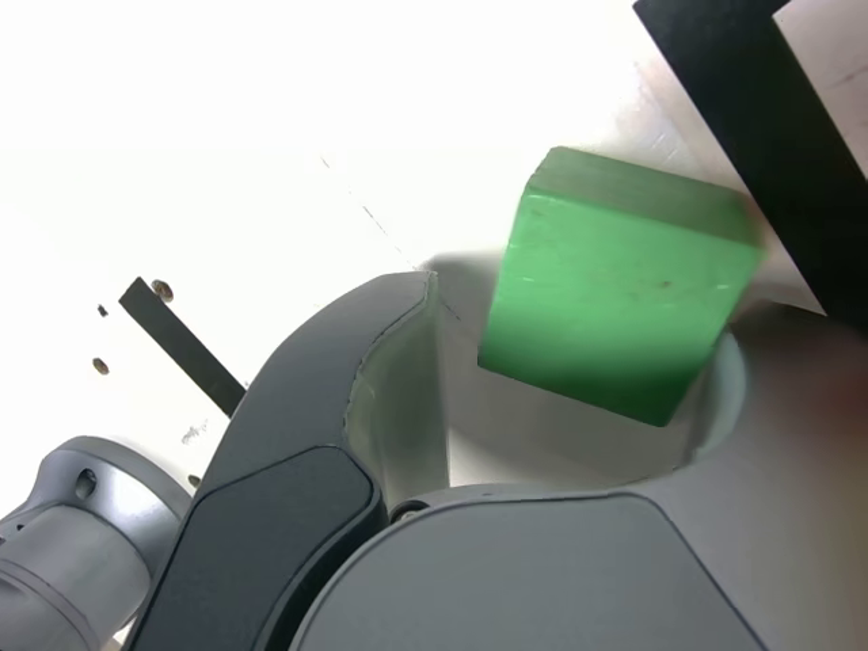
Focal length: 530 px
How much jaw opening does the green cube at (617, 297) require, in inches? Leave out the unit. 1.6
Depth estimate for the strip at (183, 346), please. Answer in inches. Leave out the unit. 8.0
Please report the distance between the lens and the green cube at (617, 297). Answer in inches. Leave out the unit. 3.8
